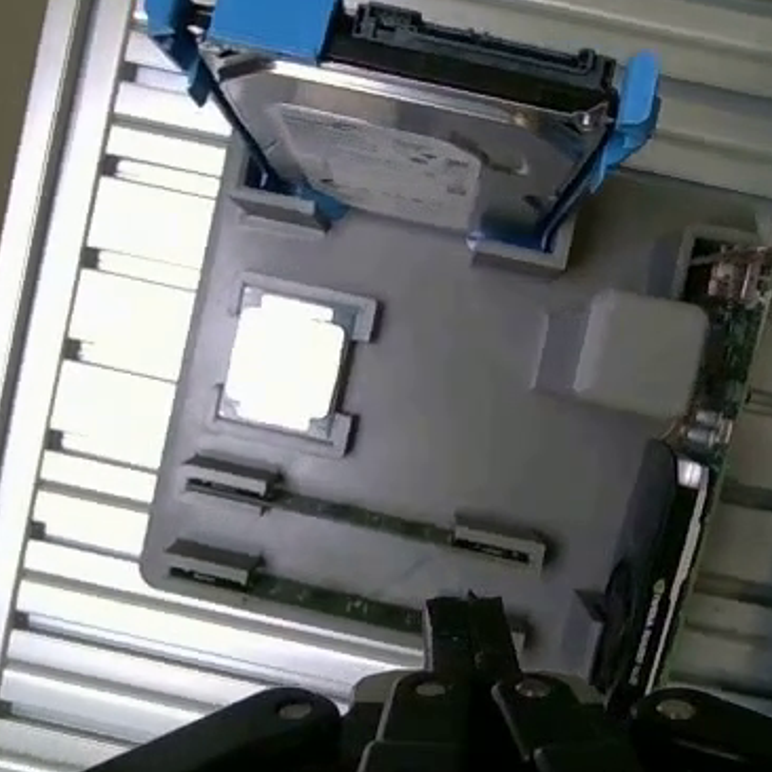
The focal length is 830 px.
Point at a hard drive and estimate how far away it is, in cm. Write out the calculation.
Location: (384, 112)
Edge pixels: (176, 62), (611, 166)
Apparent span = sqrt((611 - 176)^2 + (166 - 62)^2) = 447 px
Physical span: about 11.1 cm
Distance from the camera = focal length * physical span / apparent span = 830 * 11.1 / 447 = 20.6 cm
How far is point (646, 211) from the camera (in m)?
0.33
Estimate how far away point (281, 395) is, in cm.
32.6
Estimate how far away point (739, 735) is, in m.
0.10
